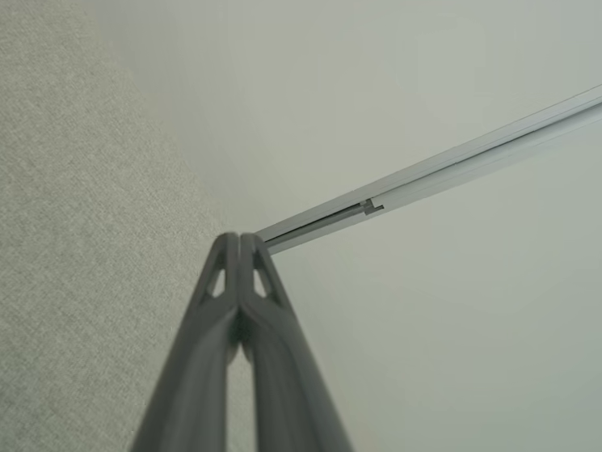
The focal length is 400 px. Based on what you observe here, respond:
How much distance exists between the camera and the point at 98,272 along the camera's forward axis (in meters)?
0.21

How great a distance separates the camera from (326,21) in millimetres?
560

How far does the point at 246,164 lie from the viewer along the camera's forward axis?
0.66m

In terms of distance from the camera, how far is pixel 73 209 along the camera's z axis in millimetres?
214

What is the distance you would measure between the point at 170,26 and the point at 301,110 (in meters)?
0.23

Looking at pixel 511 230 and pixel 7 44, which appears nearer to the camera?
pixel 7 44

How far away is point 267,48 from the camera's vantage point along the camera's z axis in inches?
22.77

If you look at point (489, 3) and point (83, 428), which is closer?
point (83, 428)

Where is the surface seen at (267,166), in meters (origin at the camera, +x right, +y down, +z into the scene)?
(-0.056, -0.099, 0.661)

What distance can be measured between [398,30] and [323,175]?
0.23 metres

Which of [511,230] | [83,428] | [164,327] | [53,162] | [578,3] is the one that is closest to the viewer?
[83,428]

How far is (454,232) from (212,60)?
474 millimetres

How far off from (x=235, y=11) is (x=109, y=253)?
0.47 m

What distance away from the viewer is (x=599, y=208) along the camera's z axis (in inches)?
25.32

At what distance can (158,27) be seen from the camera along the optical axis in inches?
22.56

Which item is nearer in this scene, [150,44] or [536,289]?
[150,44]

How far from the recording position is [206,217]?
37.8 cm

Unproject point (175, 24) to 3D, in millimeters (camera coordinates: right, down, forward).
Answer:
(-187, -304, 568)

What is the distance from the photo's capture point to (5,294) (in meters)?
0.16

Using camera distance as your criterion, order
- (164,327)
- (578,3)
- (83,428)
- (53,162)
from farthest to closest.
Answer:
(578,3) > (164,327) > (53,162) > (83,428)

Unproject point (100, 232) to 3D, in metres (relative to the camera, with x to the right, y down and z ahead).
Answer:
(-0.122, 0.004, 0.228)

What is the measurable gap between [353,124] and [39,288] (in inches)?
20.59

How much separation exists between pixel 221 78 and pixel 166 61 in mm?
93
